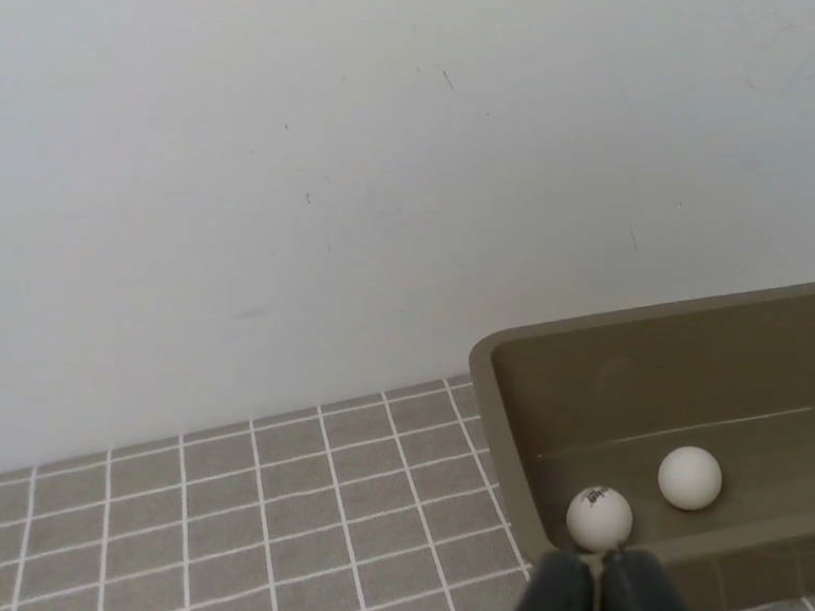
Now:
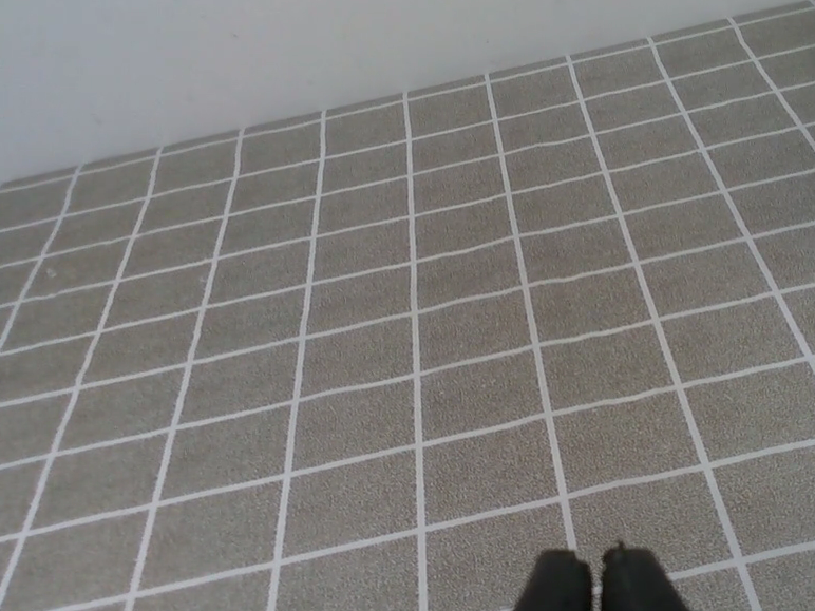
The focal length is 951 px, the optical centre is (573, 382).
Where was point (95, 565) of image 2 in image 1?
out of view
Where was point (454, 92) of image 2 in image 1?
[223, 439]
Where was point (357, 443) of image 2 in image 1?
out of view
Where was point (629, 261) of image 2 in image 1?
[358, 609]
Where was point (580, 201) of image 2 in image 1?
[323, 550]
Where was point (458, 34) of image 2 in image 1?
[228, 392]
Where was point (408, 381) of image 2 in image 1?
out of view
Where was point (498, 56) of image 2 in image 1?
[262, 406]
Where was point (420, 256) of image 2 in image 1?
[193, 605]
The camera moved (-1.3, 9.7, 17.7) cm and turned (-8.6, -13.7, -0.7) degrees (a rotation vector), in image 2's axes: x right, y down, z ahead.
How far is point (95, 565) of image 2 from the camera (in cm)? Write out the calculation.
Same point in image 1: out of view, so can't triangulate
Depth ~ 32.4 cm
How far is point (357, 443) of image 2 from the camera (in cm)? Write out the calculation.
Same point in image 1: out of view, so can't triangulate
Depth ~ 34.8 cm
